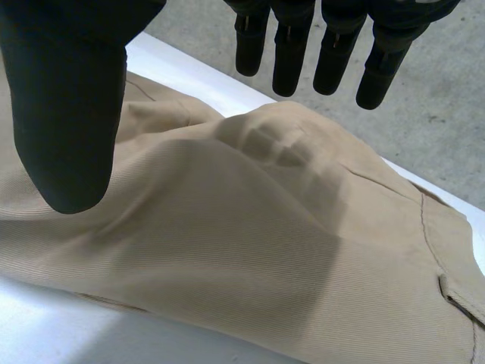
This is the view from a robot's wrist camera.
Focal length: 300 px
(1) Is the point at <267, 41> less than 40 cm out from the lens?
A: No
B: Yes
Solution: A
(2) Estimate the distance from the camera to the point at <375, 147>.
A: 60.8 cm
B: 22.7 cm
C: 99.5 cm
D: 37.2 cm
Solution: A
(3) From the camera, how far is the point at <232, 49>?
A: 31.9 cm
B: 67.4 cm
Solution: B
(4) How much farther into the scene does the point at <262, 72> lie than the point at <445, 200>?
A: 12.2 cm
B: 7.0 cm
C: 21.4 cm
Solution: A
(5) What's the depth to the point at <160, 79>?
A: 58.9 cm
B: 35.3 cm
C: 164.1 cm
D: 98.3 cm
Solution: A
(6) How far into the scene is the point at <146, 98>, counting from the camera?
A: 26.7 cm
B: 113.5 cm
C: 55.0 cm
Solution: A
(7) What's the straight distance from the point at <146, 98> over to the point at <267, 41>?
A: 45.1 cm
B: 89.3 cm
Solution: A
